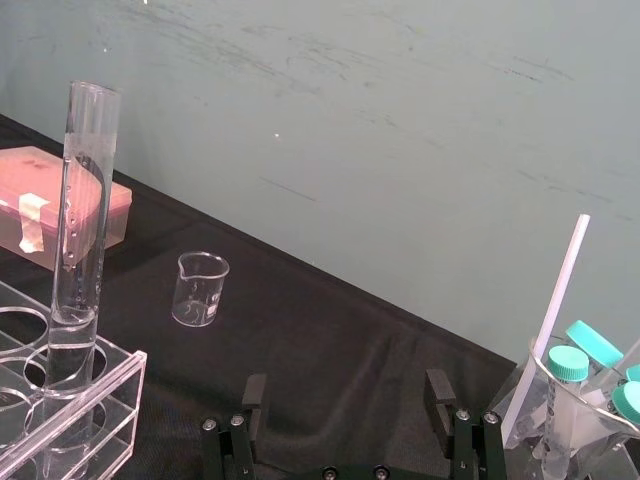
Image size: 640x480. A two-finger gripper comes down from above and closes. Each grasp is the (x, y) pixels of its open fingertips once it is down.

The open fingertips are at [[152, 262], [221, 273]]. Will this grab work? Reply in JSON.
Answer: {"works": false, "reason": "slips"}

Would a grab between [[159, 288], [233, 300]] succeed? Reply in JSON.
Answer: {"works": true}

